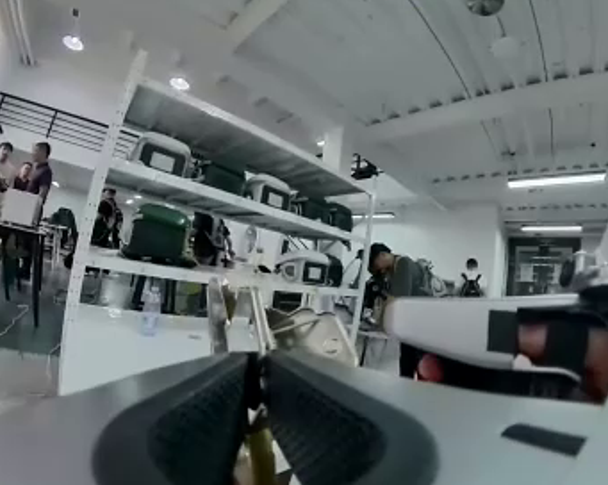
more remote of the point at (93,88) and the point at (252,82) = point at (93,88)
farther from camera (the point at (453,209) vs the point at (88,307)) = point at (453,209)
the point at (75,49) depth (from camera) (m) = 3.41
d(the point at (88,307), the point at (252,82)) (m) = 2.14
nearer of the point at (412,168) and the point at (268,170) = point at (268,170)
